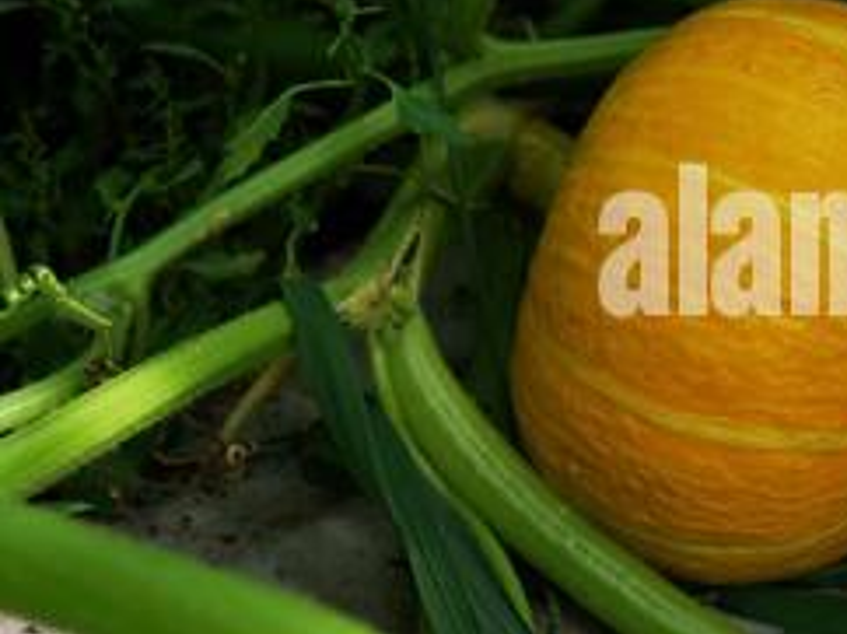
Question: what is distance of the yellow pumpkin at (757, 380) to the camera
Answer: 1.21m

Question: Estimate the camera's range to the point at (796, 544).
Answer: 1.25m

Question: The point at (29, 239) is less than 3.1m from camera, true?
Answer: yes

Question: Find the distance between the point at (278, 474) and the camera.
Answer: 1.33m

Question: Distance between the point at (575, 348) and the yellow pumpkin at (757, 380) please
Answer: 0.07m

